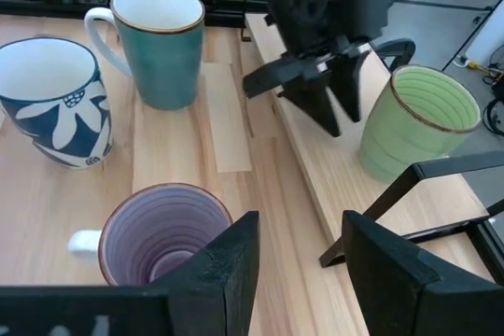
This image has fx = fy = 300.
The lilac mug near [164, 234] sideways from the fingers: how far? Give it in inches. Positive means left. +4.2
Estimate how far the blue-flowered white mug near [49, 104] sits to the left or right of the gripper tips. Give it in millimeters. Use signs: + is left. +192
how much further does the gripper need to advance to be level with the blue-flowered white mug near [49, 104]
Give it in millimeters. 146
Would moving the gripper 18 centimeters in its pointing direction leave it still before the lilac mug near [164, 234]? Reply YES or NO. NO
